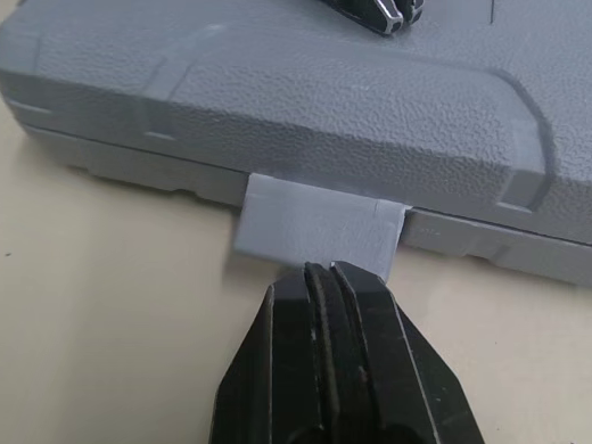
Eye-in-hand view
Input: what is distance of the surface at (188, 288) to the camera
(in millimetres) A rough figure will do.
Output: Its depth is about 114 mm.
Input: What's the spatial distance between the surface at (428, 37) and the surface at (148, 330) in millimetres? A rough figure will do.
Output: The distance is about 99 mm.
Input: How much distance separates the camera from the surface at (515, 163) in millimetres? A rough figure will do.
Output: The camera is 86 mm from the surface at (515, 163).
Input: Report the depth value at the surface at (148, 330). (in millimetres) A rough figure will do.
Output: It's about 107 mm away.
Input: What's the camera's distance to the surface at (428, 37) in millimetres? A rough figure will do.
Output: I'd say 108 mm.
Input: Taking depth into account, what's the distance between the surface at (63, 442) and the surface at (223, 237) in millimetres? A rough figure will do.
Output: Around 60 mm.
